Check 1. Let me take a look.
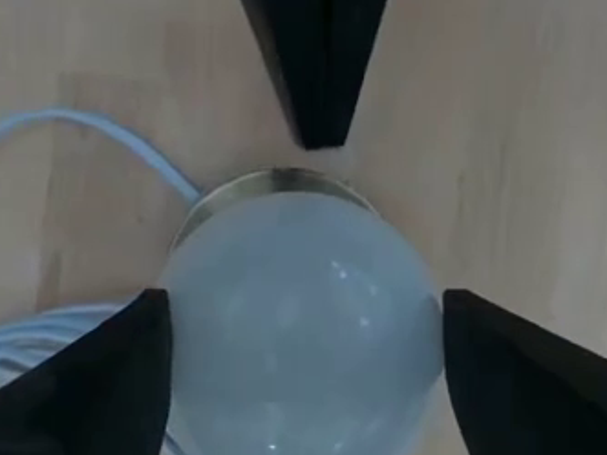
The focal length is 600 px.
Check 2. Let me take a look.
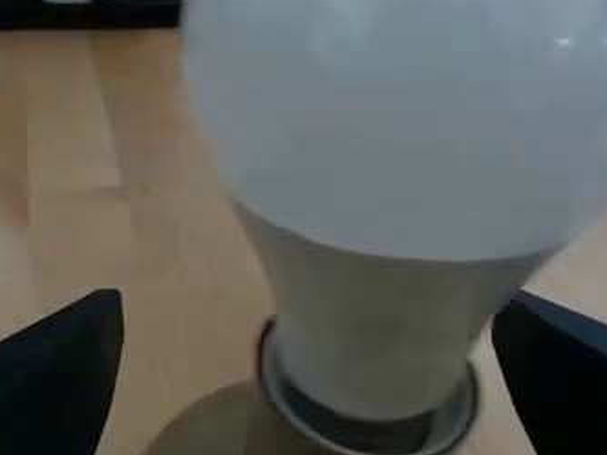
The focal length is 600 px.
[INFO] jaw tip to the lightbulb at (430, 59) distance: 2.4 inches
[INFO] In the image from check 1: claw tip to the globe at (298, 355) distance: 0.5 inches
